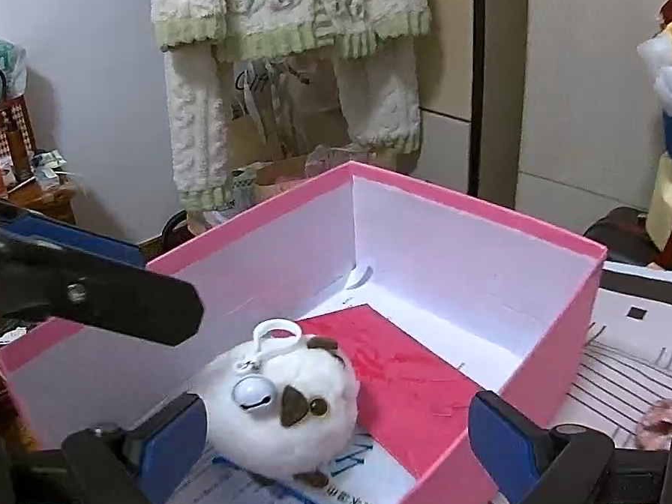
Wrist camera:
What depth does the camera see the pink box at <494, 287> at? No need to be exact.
38 cm
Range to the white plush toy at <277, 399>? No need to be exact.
26 cm
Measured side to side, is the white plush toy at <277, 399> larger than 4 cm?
yes
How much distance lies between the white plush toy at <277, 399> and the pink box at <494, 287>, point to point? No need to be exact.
19 cm
